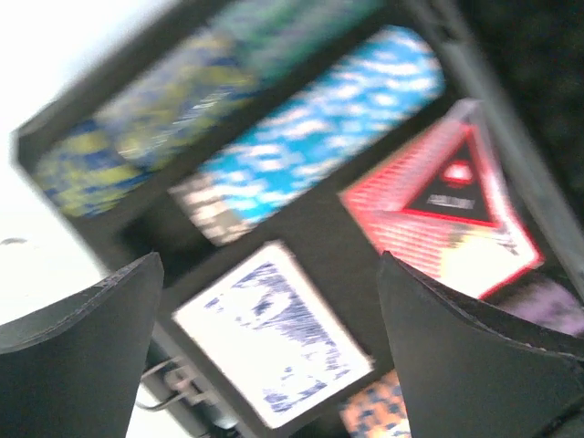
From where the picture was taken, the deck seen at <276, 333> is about 0.210 m away.
